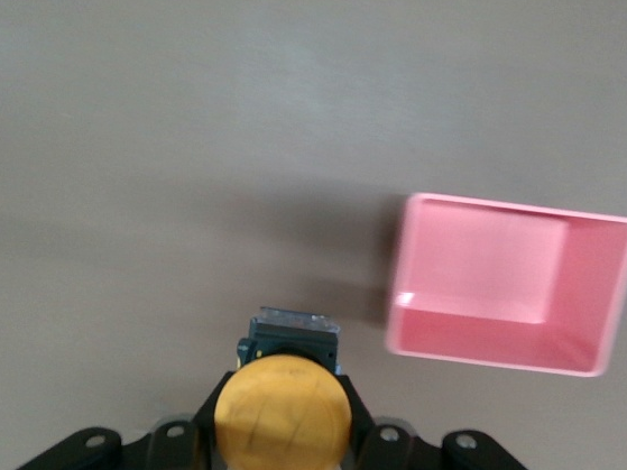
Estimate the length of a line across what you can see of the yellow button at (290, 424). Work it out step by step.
Real size ≈ 3.8 cm
Opposite edges: (214, 424), (350, 424)
Size in pixels = 350 - 214 = 136 px
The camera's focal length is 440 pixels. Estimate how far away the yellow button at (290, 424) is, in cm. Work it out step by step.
Depth = focal length × real size / size in pixels = 440 × 3.8 / 136 = 12.3 cm
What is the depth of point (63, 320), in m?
0.37
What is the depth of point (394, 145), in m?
0.33
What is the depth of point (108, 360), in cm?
37.4
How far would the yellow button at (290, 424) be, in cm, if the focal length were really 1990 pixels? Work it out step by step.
Depth = focal length × real size / size in pixels = 1990 × 3.8 / 136 = 55.6 cm
